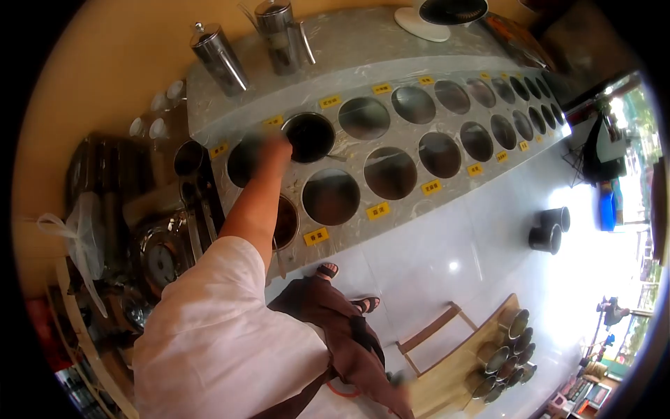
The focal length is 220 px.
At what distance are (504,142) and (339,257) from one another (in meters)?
1.09

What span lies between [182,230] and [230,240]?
28.0cm

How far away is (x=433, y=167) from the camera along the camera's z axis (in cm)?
80.6

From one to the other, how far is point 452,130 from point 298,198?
509 millimetres

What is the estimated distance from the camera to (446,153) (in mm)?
778

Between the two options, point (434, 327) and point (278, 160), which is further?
point (434, 327)

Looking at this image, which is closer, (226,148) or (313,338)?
(313,338)

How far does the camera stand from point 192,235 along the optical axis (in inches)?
16.41

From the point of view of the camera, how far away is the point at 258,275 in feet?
0.75

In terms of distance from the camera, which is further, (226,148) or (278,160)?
(226,148)

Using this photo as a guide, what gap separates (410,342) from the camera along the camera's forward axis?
119.2 centimetres

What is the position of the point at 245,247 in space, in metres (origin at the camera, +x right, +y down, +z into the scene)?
(-0.112, 0.043, 0.237)

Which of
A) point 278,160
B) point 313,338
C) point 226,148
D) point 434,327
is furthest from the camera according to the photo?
point 434,327

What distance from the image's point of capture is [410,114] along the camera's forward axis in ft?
2.59

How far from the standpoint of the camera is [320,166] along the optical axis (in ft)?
1.81

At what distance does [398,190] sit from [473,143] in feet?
1.37

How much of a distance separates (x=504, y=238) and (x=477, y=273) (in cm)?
37.3

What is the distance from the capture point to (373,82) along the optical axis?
1.850 ft

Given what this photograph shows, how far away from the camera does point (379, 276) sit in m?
1.26

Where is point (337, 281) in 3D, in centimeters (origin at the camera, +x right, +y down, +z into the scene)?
(-1.3, 41.0, 120.7)

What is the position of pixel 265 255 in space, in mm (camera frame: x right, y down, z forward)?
(-108, 64, 297)

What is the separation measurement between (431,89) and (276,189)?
22.78 inches

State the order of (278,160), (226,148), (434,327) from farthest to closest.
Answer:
(434,327), (226,148), (278,160)
